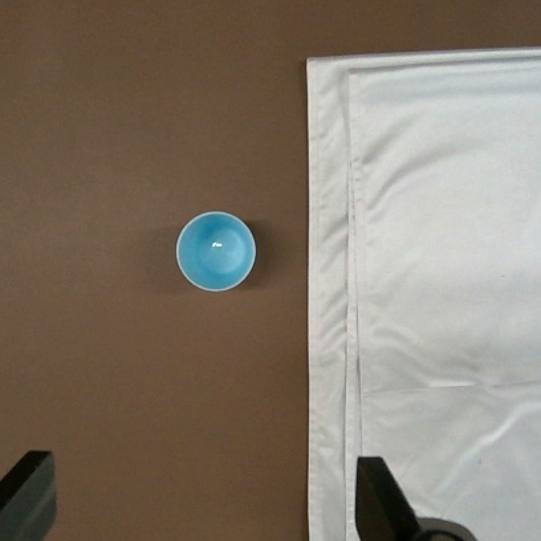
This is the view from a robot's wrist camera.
- the blue cup @ [215, 253] separation from fingertips (mm): 423
